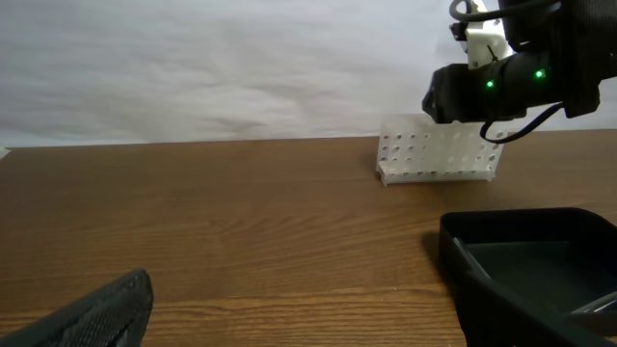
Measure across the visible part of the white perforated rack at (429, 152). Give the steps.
Actual size ≈ 18.7 cm
Edge pixels: (378, 150), (502, 145)
Size in pixels = √((502 - 378)² + (150 - 145)²) = 124 px
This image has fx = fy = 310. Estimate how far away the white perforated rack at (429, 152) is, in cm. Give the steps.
Distance from the camera = focal length · actual size / size in pixels = 310 · 18.7 / 124 = 46.8 cm
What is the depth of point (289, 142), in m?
0.622
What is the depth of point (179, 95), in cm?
58.5
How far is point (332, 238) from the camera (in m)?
0.375
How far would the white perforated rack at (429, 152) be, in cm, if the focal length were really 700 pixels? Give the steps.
Distance from the camera = focal length · actual size / size in pixels = 700 · 18.7 / 124 = 105.6 cm
